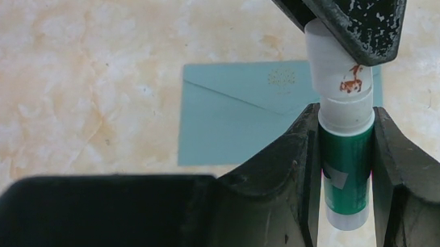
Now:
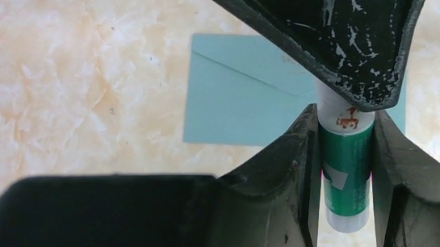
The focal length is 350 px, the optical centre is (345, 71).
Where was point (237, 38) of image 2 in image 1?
[225, 66]
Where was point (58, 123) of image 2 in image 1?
[54, 158]
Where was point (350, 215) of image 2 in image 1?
moved
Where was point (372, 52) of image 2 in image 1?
moved
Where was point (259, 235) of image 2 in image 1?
on the gripper
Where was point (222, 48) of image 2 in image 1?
[211, 76]
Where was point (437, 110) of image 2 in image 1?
[412, 119]
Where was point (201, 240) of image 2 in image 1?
on the gripper
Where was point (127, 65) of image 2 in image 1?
[121, 98]
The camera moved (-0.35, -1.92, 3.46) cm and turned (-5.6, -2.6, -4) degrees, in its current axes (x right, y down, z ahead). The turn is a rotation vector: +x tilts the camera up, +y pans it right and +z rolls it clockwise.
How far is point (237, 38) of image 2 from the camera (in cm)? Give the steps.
Same point in image 1: (225, 66)
Lens distortion: small
Corrected for the turn = (225, 66) rotated by (5.6, 2.6, 4) degrees = (244, 24)
Parallax in y = 24 − 38 = -14 px
Pixels from centre = 24 − 71 = -47 px
Depth = (focal length × move down − pixels from centre × move ahead) ÷ parallax = (350 × (-1.92) − (-47) × 3.46) ÷ (-14) = (-672 − (-162.62)) ÷ (-14) = -509.38 ÷ (-14) = 36.4 cm
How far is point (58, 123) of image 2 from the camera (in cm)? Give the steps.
Same point in image 1: (54, 158)
Lens distortion: too large to triangulate
Estimated depth ≈ 35.5 cm
